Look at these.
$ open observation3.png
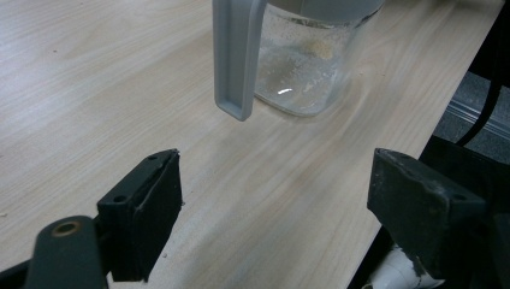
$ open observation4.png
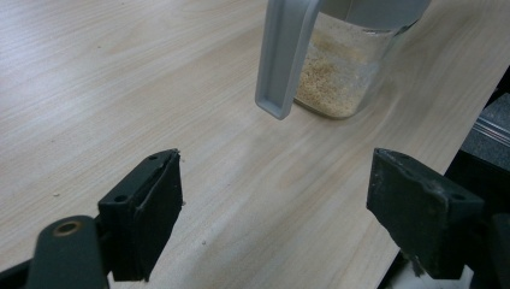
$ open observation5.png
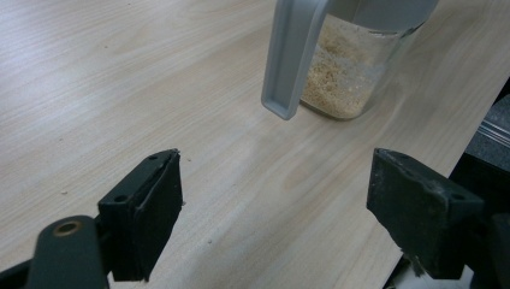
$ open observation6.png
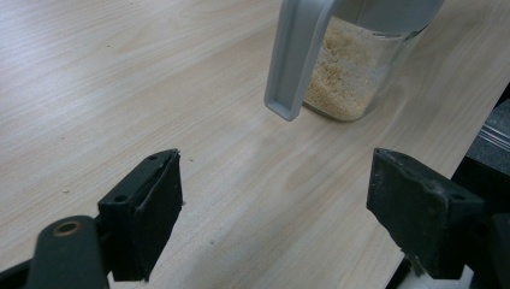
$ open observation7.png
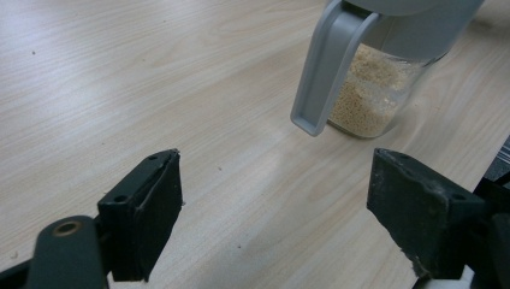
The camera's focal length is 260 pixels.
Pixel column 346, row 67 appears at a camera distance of 12.5 cm.
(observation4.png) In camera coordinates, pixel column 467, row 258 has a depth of 6.5 cm.
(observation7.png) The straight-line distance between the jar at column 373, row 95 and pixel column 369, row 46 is 3.3 cm.
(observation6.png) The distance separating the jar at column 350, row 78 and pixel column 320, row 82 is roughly 1.9 cm.
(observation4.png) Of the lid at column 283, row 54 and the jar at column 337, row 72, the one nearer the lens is the lid.
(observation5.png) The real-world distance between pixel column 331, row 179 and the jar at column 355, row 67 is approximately 6.6 cm.
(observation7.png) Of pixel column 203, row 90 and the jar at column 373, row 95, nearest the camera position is the jar at column 373, row 95.
